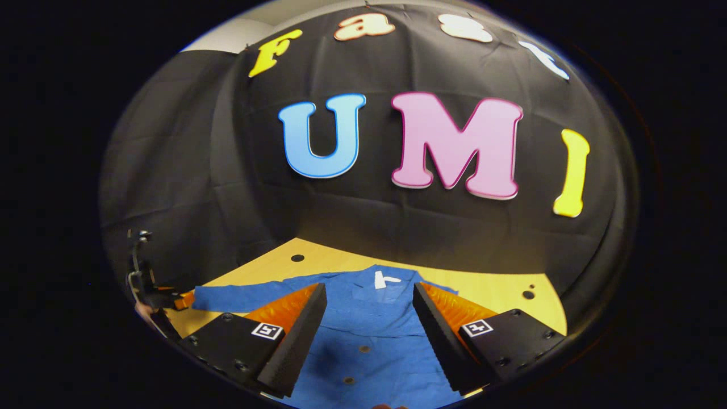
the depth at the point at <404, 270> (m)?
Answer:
0.593
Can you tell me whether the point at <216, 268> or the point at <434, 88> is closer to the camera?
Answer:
point at <434, 88>
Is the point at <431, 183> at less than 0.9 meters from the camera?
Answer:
Yes
